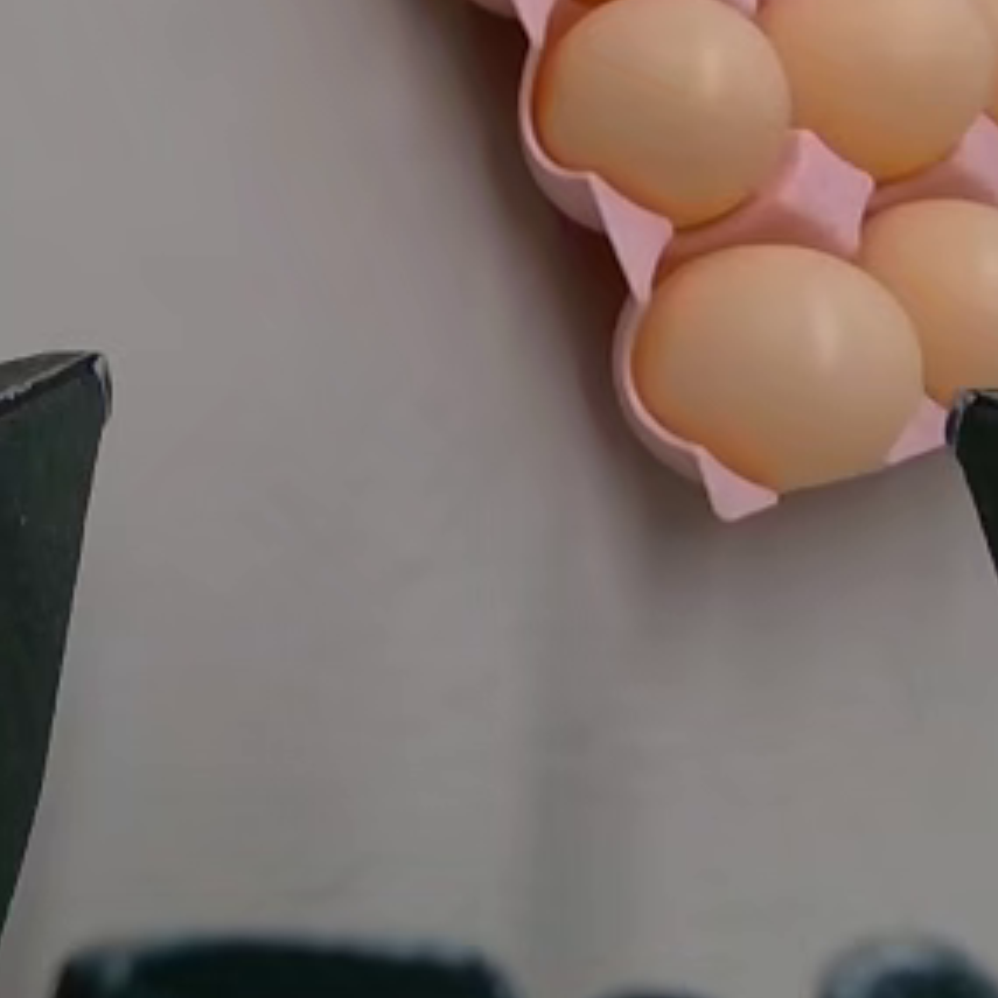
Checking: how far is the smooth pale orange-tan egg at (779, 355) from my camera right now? 20.6cm
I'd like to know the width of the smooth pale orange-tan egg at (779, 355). 4.3cm
